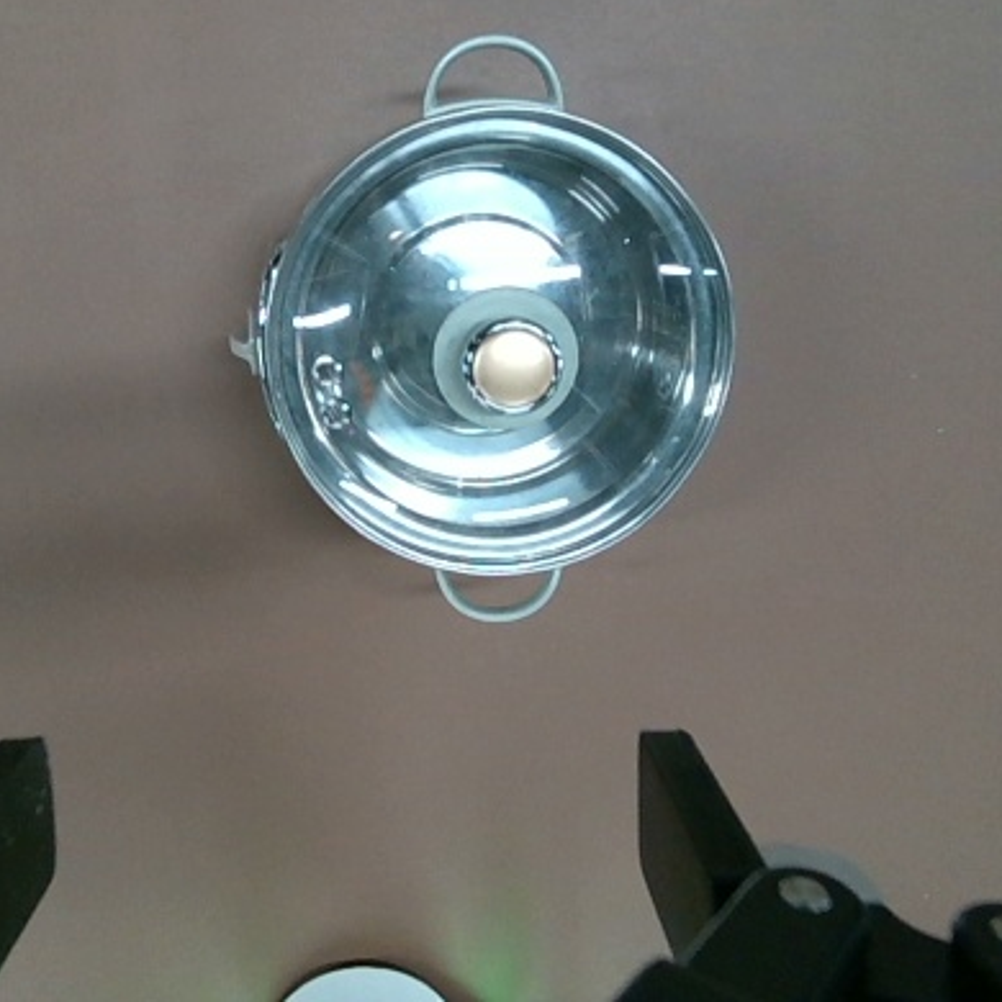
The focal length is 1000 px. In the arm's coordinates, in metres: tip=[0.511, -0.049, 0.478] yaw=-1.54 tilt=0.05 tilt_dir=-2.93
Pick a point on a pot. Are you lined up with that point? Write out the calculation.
Pot: at (494, 366)
Going straight down, the gripper lands at: (379, 381)
Gap right in the picture ≈ 0.053 m
Gap up in the picture ≈ 0.022 m
Picture right, in the arm's axes = (cos(yaw), sin(yaw)) = (cos(-1.54), sin(-1.54)) = (0.031, -1.000)
Picture up, in the arm's axes = (-sin(yaw), cos(yaw)) = (1.000, 0.031)
Move = gap right × picture right + gap up × picture up = 0.053 × (0.031, -1.000) + 0.022 × (1.000, 0.031) = (0.024, -0.052) m
Target = tip + move = (0.511, -0.049) + (0.024, -0.052) = (0.535, -0.101) m
Length of the move = √(0.024² + (-0.052)²) = 0.057 m
Lined up (within 0.02 m)? 0.057 ≥ 0.02, so no
